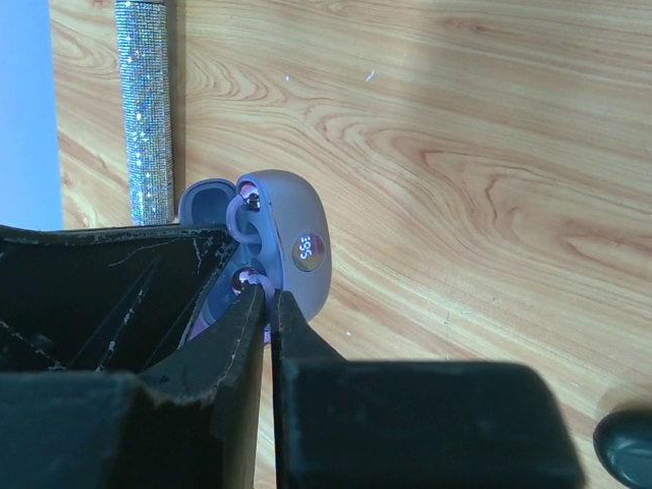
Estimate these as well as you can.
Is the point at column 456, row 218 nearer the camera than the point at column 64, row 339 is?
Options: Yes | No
No
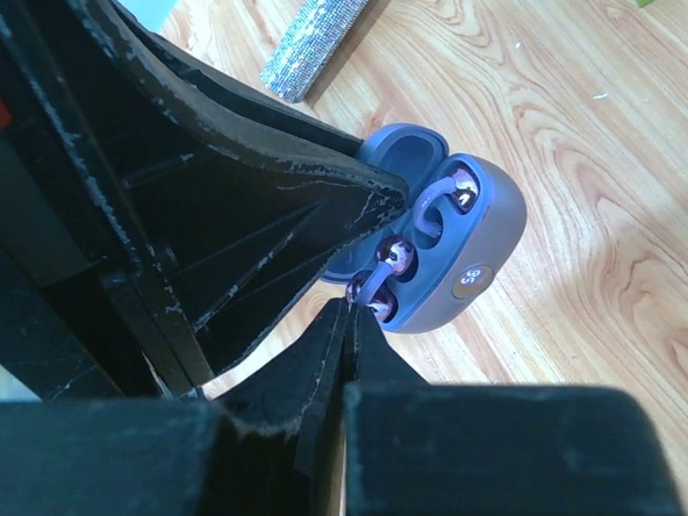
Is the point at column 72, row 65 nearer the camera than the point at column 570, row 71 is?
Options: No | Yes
Yes
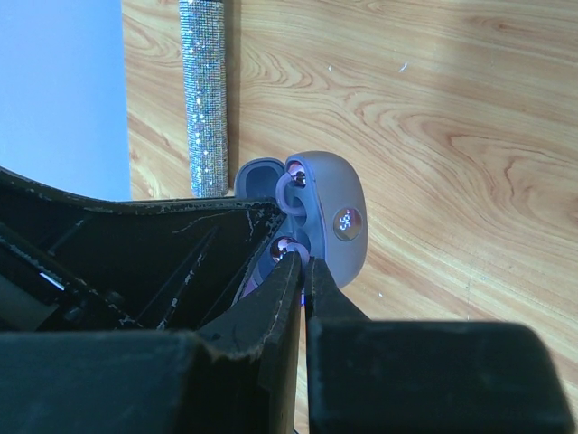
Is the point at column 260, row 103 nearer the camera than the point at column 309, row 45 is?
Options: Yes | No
No
